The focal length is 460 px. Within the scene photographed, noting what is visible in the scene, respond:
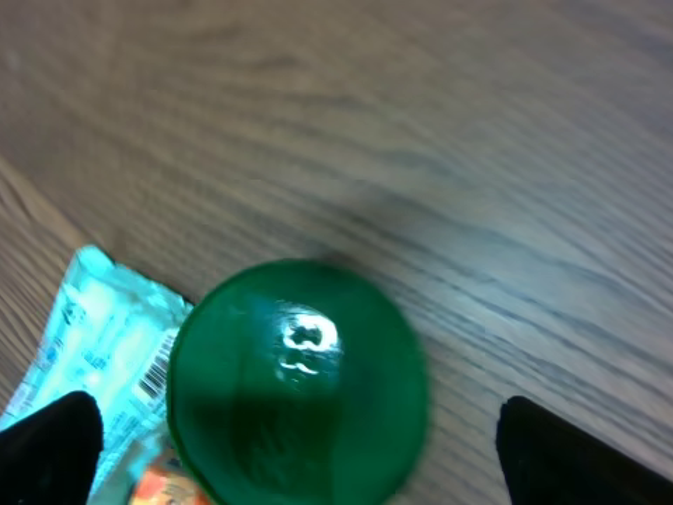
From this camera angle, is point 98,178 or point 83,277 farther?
point 98,178

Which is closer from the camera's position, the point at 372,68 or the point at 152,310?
the point at 152,310

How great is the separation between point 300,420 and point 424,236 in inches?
4.25

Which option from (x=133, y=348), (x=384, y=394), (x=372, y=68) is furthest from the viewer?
(x=372, y=68)

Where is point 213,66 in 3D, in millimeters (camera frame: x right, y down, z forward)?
(-57, -87, 208)

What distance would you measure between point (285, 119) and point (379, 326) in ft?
0.42

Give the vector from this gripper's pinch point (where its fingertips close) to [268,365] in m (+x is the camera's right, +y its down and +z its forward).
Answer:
(-0.009, -0.008, 0.013)

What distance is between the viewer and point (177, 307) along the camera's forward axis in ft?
0.61

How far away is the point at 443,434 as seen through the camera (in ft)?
0.61

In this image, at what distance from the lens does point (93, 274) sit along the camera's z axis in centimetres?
18.5

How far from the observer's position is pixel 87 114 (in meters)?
0.21

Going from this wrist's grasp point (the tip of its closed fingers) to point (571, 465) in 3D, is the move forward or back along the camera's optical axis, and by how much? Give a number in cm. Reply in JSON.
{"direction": "back", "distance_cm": 2.2}

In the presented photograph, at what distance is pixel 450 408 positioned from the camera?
0.18 metres

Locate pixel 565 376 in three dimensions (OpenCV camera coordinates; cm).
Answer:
(8.8, 4.8, 18.3)

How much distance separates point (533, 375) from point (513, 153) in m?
0.09

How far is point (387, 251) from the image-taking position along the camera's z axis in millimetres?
193

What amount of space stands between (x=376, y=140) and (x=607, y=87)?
0.10 metres

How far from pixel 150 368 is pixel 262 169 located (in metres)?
0.10

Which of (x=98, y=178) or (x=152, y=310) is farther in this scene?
(x=98, y=178)

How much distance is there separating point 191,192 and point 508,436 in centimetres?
16.2

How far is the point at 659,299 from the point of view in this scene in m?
0.18

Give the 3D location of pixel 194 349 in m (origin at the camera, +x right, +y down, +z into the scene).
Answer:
(-0.035, 0.024, 0.111)

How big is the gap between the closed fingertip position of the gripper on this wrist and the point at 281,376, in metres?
0.01

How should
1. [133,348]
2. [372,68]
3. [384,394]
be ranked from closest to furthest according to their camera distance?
[384,394]
[133,348]
[372,68]

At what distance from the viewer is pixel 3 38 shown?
21.9 cm

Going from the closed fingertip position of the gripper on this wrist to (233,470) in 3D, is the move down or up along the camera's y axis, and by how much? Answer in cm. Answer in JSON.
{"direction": "down", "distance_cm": 1.8}

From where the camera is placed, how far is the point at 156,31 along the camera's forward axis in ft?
0.69
